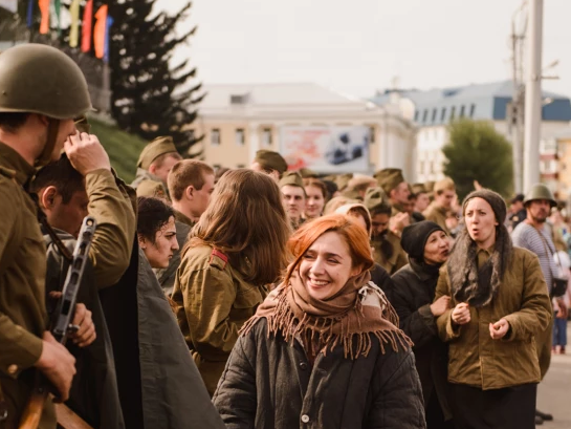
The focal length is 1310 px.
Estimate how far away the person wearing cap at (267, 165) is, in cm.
1071.1
